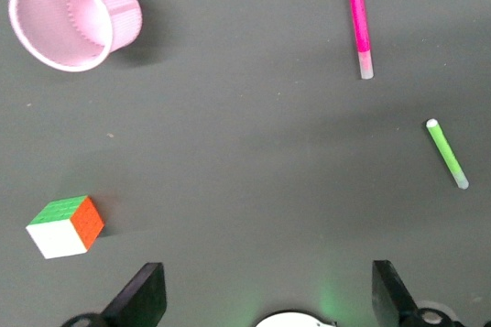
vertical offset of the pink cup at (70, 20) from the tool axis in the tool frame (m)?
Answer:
up: 0.184 m
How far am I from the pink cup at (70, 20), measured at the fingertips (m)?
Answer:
~0.380 m
